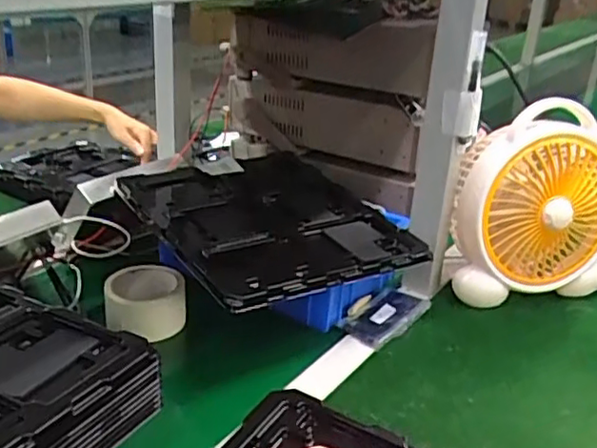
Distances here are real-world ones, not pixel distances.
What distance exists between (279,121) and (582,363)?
1.773 ft

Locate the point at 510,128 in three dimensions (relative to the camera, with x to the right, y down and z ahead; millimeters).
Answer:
(248, -112, 762)

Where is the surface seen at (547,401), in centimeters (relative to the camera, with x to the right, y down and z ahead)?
(25.7, 18.3, 67.4)

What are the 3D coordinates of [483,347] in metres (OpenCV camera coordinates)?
(0.212, 0.141, 0.746)

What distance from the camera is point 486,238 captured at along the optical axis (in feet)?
2.59

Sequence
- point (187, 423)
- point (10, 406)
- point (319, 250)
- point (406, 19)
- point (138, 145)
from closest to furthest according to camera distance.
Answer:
point (10, 406) < point (187, 423) < point (319, 250) < point (406, 19) < point (138, 145)

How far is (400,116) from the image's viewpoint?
2.970 feet

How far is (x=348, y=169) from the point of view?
98.1 centimetres

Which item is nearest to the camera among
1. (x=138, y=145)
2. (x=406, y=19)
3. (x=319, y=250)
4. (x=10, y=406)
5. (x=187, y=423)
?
(x=10, y=406)

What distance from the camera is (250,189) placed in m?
0.86

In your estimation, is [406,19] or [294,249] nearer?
[294,249]

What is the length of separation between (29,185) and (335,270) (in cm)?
69.5

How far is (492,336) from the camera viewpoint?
77.4 centimetres

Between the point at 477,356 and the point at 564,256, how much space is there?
204mm

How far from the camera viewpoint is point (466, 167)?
78.8cm

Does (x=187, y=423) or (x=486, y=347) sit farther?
(x=486, y=347)

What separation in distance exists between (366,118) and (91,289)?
0.43 metres

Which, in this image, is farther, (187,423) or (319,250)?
(319,250)

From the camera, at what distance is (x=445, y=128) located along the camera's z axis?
742 millimetres

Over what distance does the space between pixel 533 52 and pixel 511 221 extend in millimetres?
1821

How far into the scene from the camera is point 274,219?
2.563 ft

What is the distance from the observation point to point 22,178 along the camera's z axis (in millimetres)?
1145

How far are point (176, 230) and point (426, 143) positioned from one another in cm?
31.7
